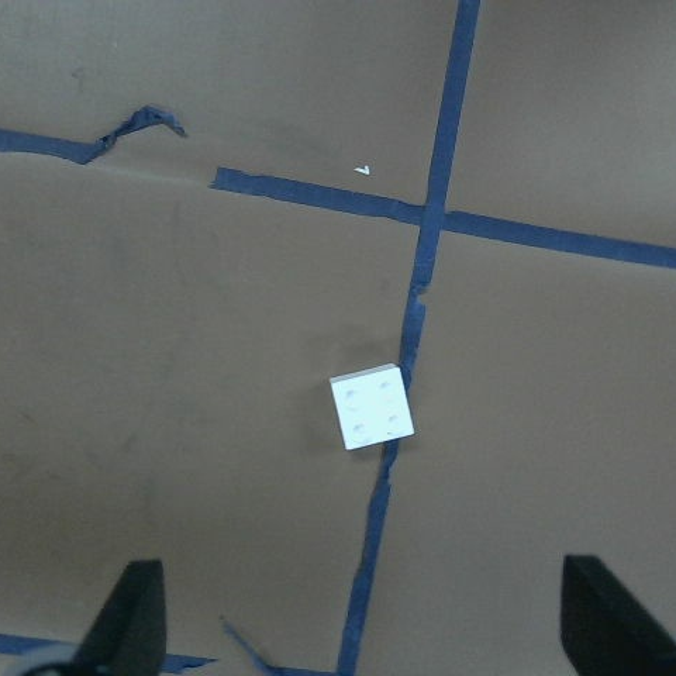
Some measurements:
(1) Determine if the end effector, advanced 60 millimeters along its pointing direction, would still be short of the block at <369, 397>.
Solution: yes
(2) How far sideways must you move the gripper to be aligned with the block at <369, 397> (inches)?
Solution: right 0.5 inches
